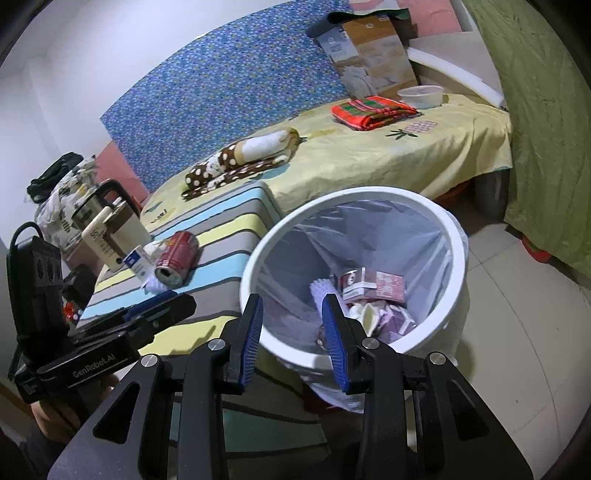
In this image, the depth of the spot at pixel <141, 328> is roughly 11.8 cm.
The estimated depth of the spot at pixel <319, 406> from the camera is 32.7 cm.
Looking through the camera, the white bin @ <456, 236> is about 17.4 cm away.
Between the spot at pixel <127, 260> and the spot at pixel <274, 62>, the one that comes first in depth is the spot at pixel <127, 260>.
The depth of the spot at pixel <385, 287> is 26.1 cm.
The Euclidean distance from the spot at pixel <127, 260> to the white bin @ <456, 236> measures 47.6 cm.
From the viewpoint of this photo, the spot at pixel <245, 230> is 35.9 cm away.
Going straight from the spot at pixel <245, 230> to the spot at pixel <319, 406> covers 33.5 cm.
